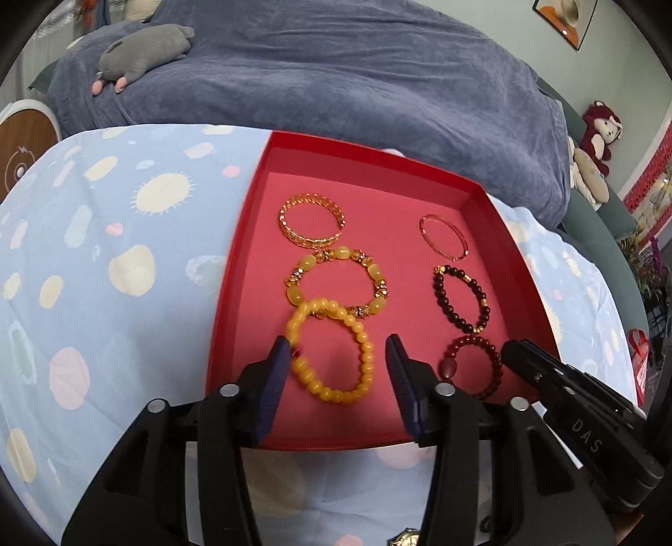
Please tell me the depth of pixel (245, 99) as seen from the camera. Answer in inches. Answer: 22.3 inches
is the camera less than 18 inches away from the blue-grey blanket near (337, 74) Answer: no
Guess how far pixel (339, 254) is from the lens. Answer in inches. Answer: 7.9 inches
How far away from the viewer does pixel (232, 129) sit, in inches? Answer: 11.5 inches
